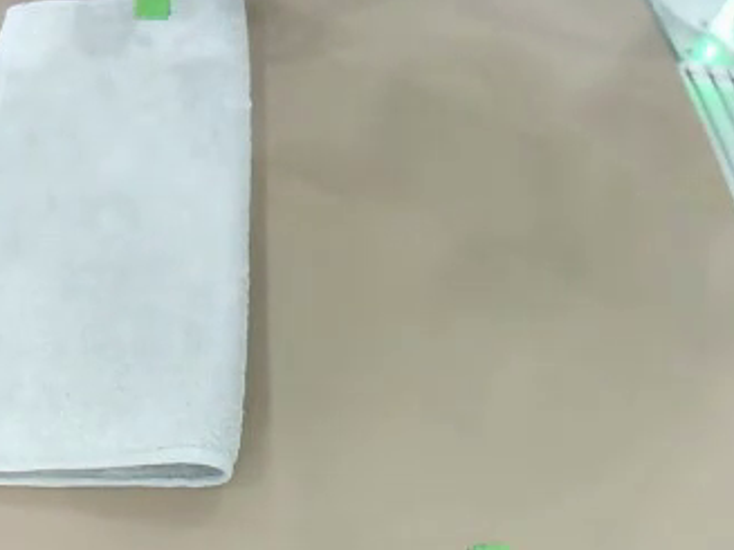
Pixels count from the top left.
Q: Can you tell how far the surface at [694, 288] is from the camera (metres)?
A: 0.469 m.
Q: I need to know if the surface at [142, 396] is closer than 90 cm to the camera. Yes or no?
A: Yes.
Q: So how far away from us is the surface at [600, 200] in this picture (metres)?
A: 0.496 m.
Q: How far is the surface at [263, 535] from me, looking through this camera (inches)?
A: 13.9 in.
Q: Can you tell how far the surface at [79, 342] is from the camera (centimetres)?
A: 39.5 cm.
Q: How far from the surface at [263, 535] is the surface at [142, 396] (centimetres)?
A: 9.2 cm.
